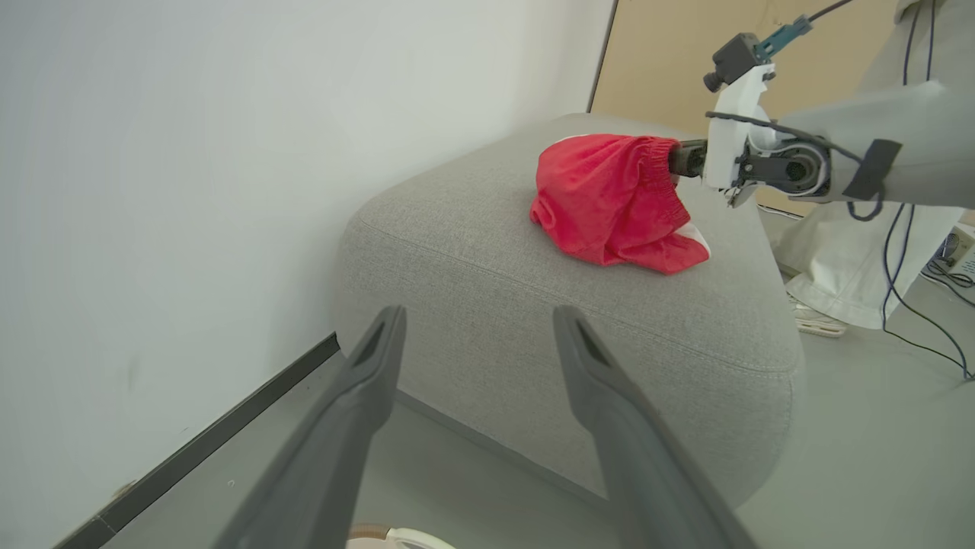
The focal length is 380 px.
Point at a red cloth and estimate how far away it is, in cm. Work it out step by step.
Pixel: (611, 214)
Opposite edges: (537, 188), (685, 208)
Apparent size = √((685 − 537)² + (208 − 188)²) = 149 px
Real size ≈ 14.6 cm
Distance from the camera = focal length × real size / apparent size = 380 × 14.6 / 149 = 37.2 cm
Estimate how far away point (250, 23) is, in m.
0.366
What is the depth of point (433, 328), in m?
0.420
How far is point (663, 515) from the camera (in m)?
0.063
